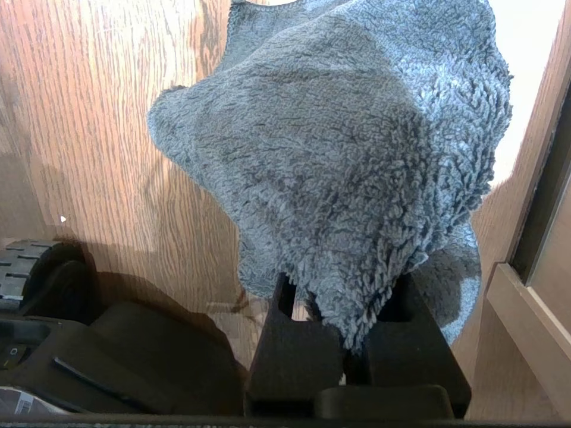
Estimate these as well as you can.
Depth of the floor seen at column 71, row 117 from the viewer? 46.1 cm
Depth of pixel column 97, row 311 from the viewer? 56.4 cm
Depth of pixel column 67, row 39 from the viewer? 42.3 cm
Depth of pixel column 200, row 277 from the viewer? 54.5 cm
Depth of pixel column 93, row 376 from the viewer? 33.9 cm
